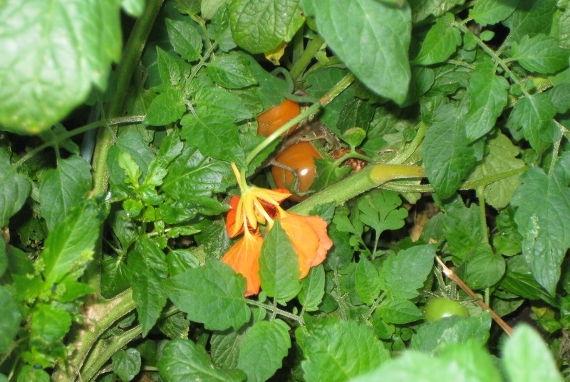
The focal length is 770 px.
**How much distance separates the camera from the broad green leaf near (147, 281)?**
I'd say 386 mm.

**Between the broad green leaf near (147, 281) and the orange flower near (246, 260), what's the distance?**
About 51 mm.

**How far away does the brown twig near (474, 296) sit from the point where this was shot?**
Close to 438 mm.

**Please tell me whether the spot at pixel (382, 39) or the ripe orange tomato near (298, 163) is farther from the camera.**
It's the ripe orange tomato near (298, 163).

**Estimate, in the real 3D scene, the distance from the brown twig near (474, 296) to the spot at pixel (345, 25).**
Roughly 192 mm.

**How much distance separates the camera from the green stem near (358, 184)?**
The depth is 443 mm.

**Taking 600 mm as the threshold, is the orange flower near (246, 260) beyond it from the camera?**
No

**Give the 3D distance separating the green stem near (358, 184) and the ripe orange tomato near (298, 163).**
38 mm

